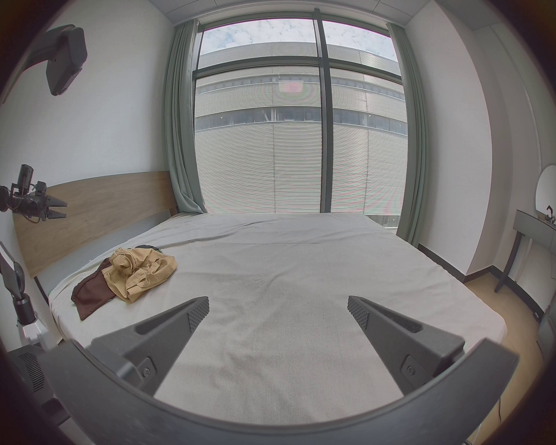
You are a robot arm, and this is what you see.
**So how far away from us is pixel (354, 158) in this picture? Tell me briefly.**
I'd say 1.31 m.

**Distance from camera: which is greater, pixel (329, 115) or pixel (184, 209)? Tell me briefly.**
pixel (184, 209)

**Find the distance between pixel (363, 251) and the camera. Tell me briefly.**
Estimated at 0.68 m.

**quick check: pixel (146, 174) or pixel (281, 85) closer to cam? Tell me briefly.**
Pixel (146, 174) is closest.

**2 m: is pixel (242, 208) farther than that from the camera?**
No

